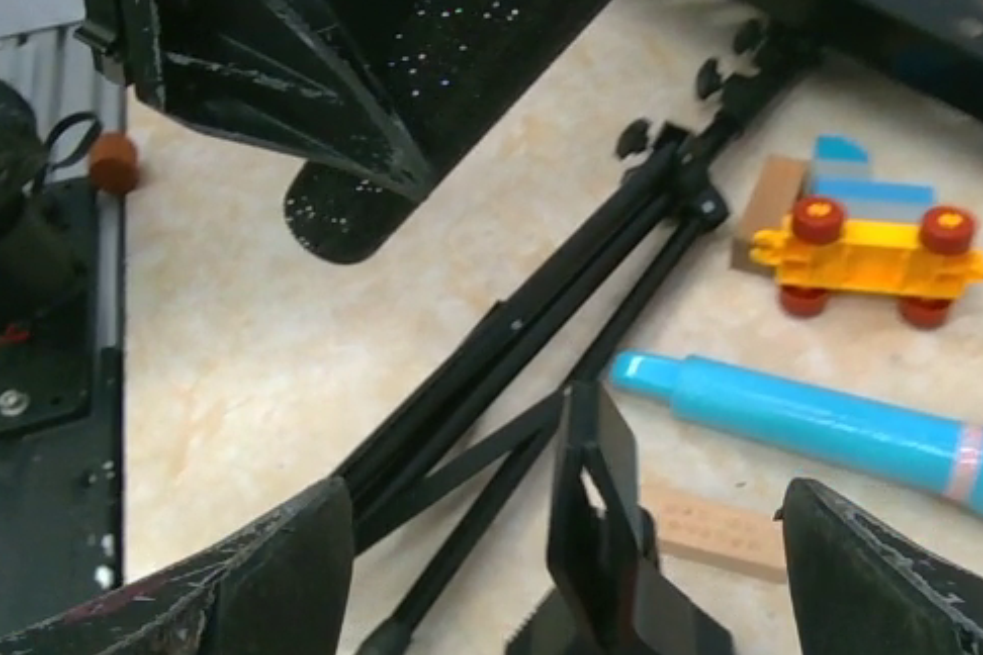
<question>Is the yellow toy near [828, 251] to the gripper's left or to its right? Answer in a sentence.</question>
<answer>With the gripper as reference, the yellow toy near [828, 251] sits to the right.</answer>
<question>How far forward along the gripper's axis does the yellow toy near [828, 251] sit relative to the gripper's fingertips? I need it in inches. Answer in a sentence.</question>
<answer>Along the gripper's pointing direction, the yellow toy near [828, 251] lies ahead of the fingertips by 10.3 in.</answer>
